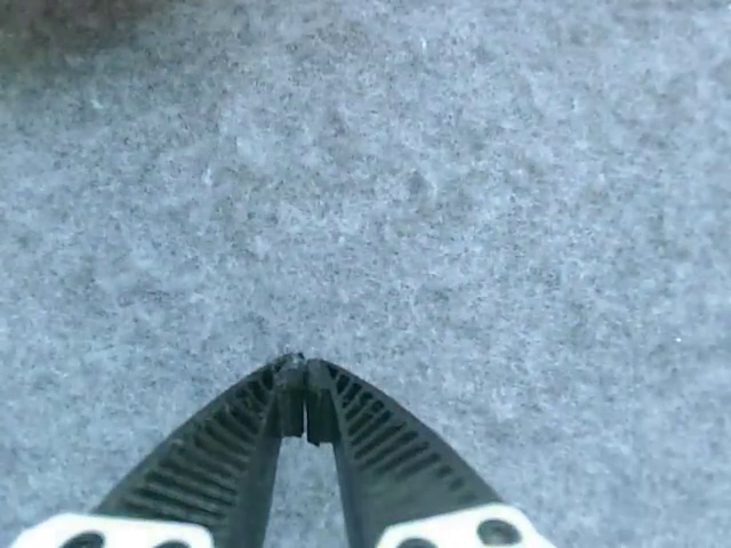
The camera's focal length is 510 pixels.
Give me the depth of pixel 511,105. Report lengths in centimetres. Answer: 15.4 cm
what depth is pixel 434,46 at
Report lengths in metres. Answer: 0.158 m
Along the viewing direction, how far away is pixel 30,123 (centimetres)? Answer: 16.6 cm
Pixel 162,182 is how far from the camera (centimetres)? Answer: 16.0 cm
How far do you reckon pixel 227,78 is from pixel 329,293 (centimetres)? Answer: 7.6 cm
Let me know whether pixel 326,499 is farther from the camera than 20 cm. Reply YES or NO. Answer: NO
